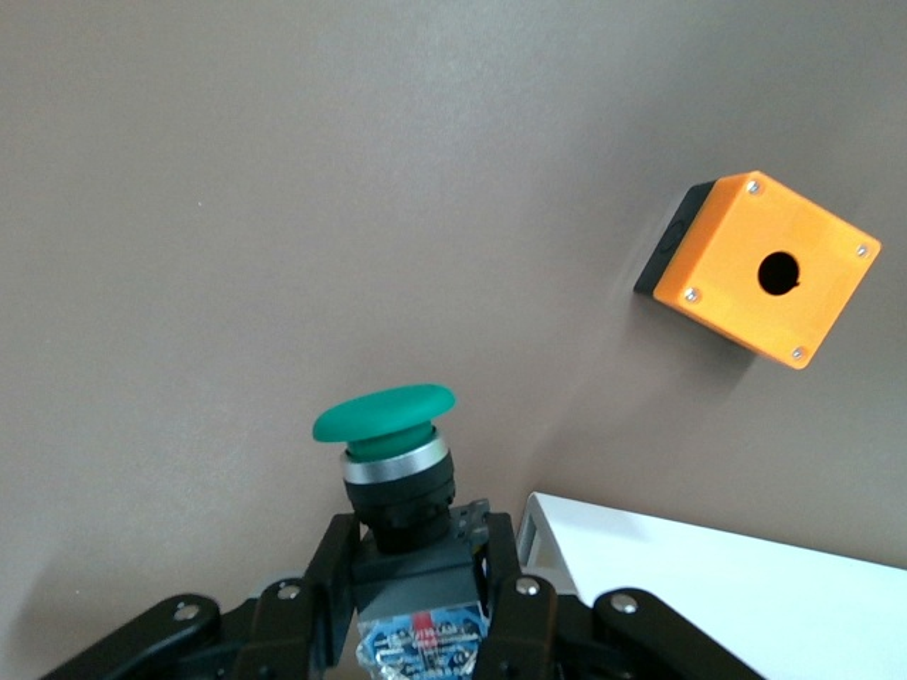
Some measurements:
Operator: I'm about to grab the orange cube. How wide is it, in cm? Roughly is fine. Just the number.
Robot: 10
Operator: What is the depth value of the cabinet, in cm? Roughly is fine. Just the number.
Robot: 26
